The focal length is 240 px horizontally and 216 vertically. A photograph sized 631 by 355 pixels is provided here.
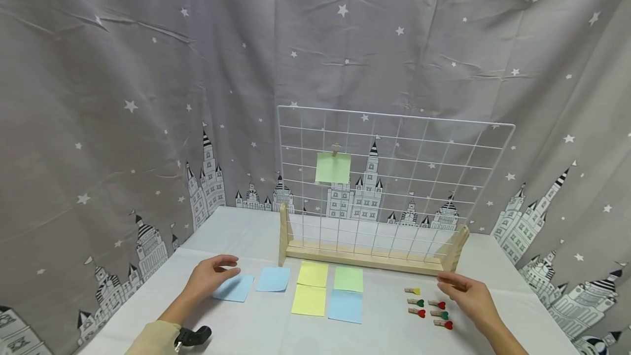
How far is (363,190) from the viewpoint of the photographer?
32.31 inches

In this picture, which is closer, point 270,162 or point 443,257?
point 443,257

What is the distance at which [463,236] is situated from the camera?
0.572 meters

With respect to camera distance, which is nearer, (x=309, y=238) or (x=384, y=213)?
(x=309, y=238)

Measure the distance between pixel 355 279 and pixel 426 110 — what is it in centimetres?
54.6

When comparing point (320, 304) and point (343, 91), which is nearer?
point (320, 304)

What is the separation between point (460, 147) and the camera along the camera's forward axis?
730 mm

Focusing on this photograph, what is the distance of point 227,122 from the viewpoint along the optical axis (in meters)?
0.778

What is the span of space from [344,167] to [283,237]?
0.936 ft

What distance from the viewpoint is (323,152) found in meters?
0.525

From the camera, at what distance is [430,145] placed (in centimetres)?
71.3

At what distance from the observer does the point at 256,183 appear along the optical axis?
855mm

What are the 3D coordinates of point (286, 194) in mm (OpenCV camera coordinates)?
(-143, 67, 855)

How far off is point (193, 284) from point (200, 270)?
0.124 feet

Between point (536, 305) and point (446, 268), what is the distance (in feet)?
0.745

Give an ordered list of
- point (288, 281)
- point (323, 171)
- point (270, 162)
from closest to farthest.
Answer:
point (323, 171)
point (288, 281)
point (270, 162)

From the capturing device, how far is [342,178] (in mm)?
526

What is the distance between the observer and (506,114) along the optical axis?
631 millimetres

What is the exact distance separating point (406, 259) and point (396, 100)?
50.2 cm

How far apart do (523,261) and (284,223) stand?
72.0 cm

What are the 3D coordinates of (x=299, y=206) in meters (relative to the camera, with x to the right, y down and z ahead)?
(-0.098, 0.120, 0.873)

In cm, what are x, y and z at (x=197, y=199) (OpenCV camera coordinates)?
(-41.3, 7.8, 76.3)

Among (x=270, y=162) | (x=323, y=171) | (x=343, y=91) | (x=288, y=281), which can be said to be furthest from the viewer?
(x=270, y=162)
